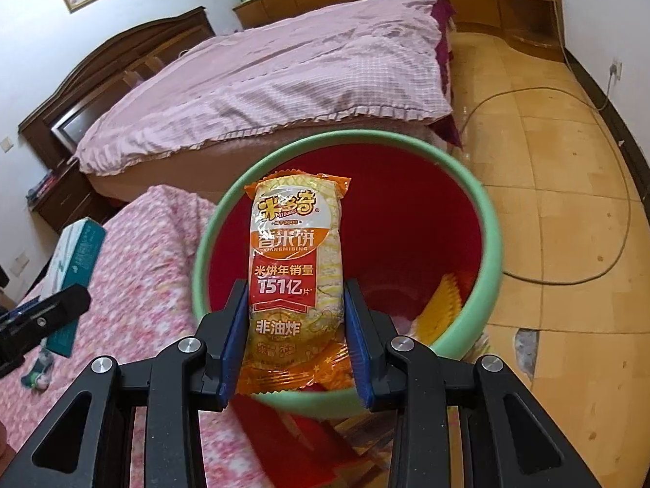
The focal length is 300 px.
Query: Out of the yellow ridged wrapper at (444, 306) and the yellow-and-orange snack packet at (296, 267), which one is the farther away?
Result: The yellow ridged wrapper, I'd say.
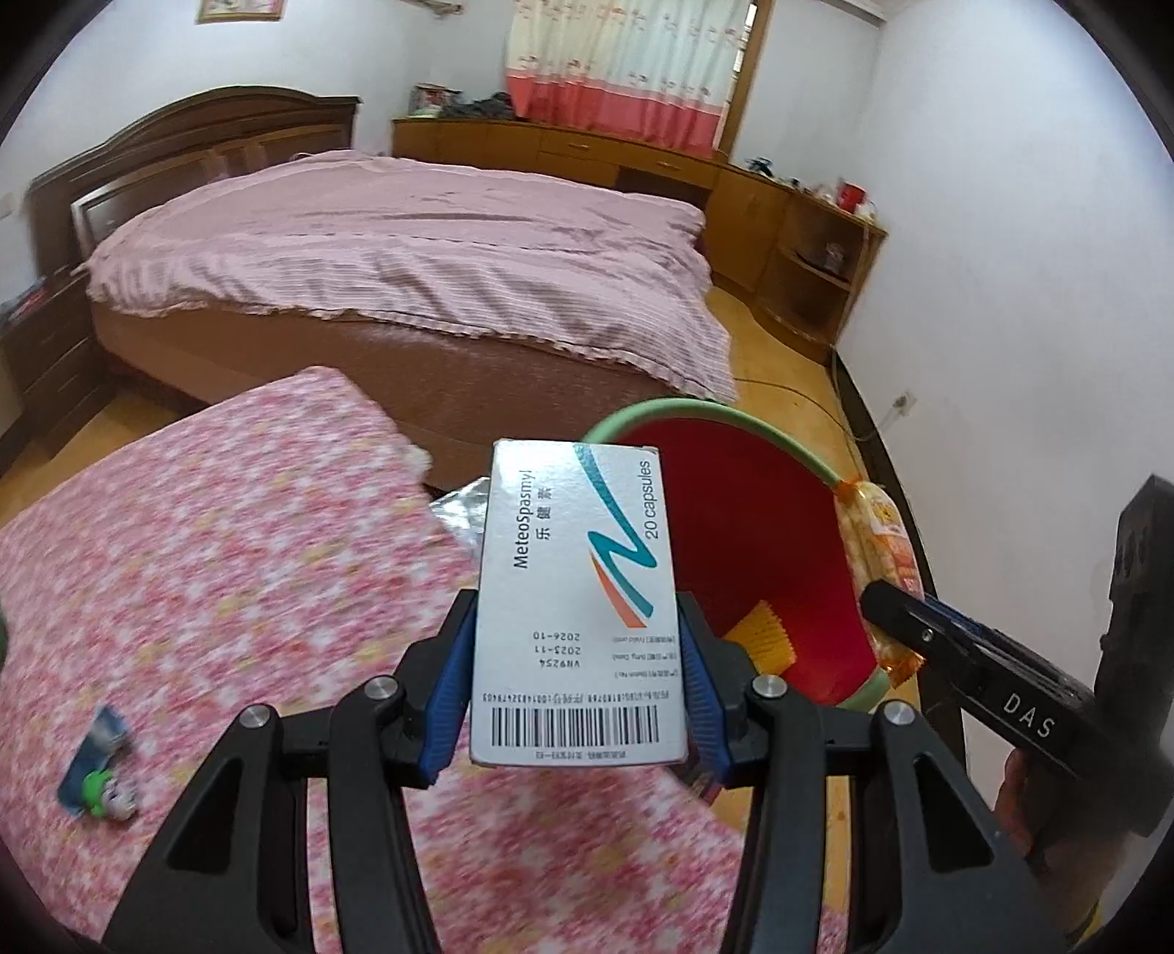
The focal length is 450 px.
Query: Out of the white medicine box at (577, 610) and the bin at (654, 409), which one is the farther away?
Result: The bin, I'd say.
